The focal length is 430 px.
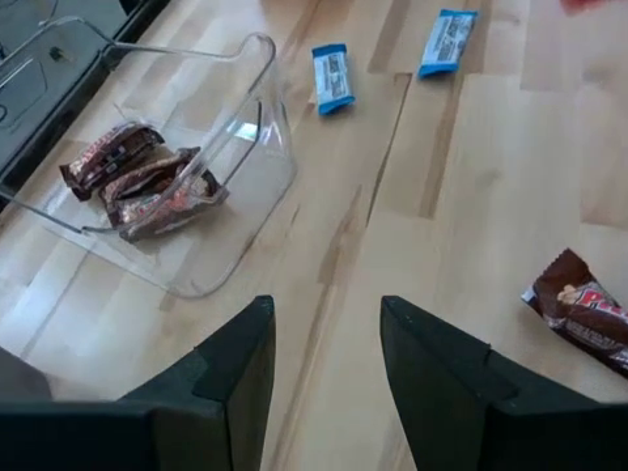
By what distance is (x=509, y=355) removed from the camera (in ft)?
0.787

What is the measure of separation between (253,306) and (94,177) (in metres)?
0.337

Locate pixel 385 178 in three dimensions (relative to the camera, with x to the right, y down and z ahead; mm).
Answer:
(54, -43, 326)

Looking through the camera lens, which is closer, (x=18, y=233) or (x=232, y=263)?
(x=232, y=263)

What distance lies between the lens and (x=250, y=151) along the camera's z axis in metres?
0.270

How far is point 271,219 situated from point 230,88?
0.182 m

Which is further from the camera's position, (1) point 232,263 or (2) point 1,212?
(2) point 1,212

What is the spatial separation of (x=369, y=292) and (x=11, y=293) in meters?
0.300

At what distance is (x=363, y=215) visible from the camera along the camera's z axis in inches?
12.30

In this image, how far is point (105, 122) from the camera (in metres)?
0.450

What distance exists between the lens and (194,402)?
0.056 metres

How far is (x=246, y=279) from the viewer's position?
302mm

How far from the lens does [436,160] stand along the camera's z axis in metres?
0.326

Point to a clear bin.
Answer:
[247, 144]

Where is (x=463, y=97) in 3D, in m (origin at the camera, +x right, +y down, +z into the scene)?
(0.122, -0.113, 0.355)

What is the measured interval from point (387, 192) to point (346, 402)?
0.152 metres

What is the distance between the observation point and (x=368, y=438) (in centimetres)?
23.1

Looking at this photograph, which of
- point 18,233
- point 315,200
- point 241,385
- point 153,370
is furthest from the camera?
point 18,233
